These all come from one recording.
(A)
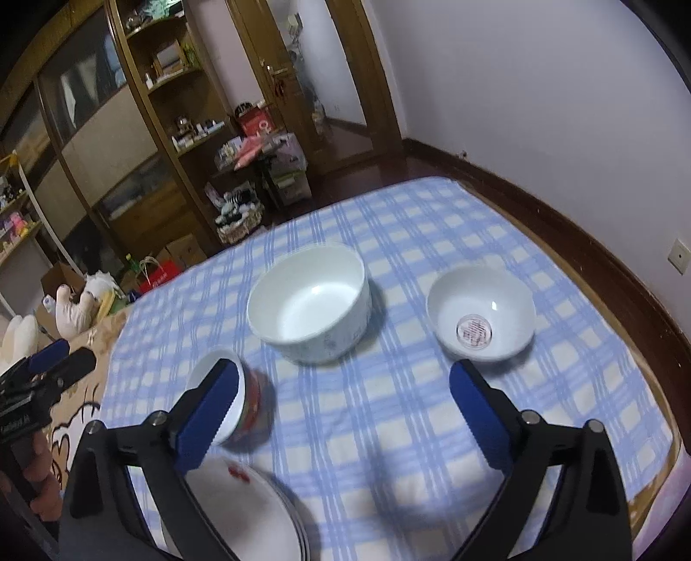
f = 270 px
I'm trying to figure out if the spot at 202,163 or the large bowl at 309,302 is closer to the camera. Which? the large bowl at 309,302
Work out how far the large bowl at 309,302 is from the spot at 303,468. 22.0 cm
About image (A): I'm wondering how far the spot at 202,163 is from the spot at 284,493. 169.8 cm
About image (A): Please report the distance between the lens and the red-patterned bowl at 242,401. 22.8 cm
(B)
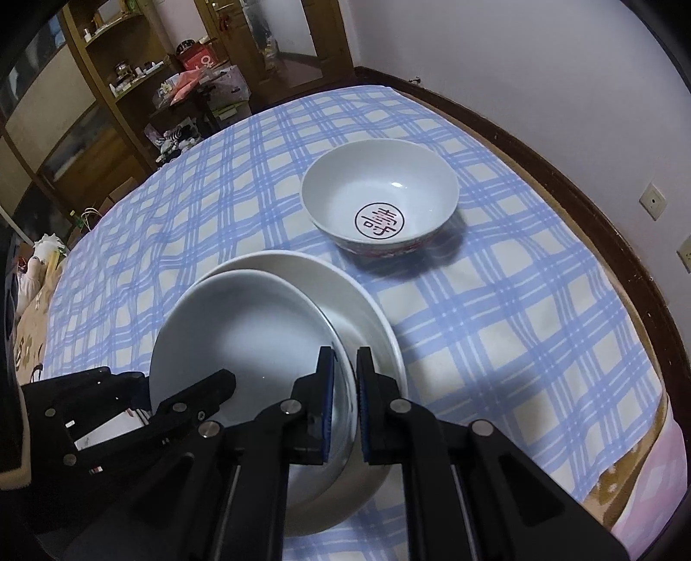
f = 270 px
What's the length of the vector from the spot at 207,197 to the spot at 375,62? 184.7 cm
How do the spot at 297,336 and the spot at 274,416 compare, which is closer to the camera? the spot at 274,416
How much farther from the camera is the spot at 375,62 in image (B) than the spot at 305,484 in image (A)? 116.0 cm
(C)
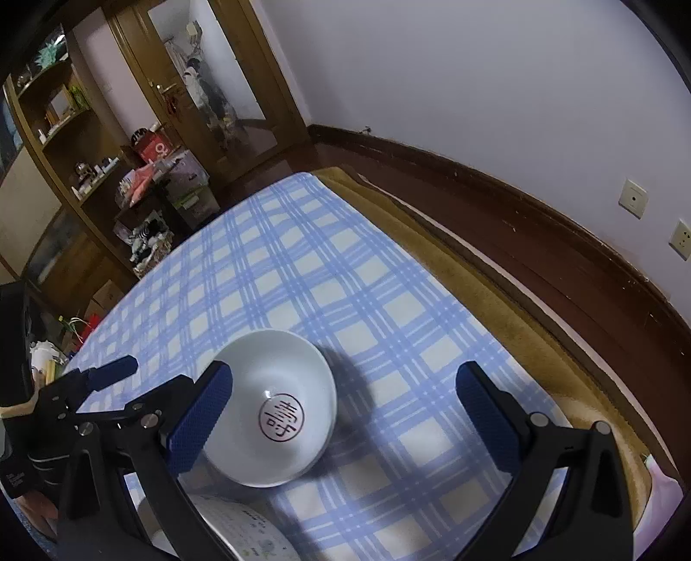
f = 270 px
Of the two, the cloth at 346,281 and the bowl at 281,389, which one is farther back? the cloth
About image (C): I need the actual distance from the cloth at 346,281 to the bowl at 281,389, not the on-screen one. 12.3 cm
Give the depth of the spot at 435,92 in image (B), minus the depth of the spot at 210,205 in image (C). -38.4 cm
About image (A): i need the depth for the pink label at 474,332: 26.0 cm
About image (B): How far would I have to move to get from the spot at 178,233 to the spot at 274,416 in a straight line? 29.8 cm
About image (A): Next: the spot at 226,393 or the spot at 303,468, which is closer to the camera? the spot at 226,393
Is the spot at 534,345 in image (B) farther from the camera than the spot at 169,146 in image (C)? no
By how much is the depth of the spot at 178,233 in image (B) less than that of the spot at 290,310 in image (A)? 8.9 cm
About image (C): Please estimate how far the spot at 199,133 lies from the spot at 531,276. 204.2 cm
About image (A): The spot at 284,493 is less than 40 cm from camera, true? yes
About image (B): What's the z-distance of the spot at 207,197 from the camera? 29.9 cm
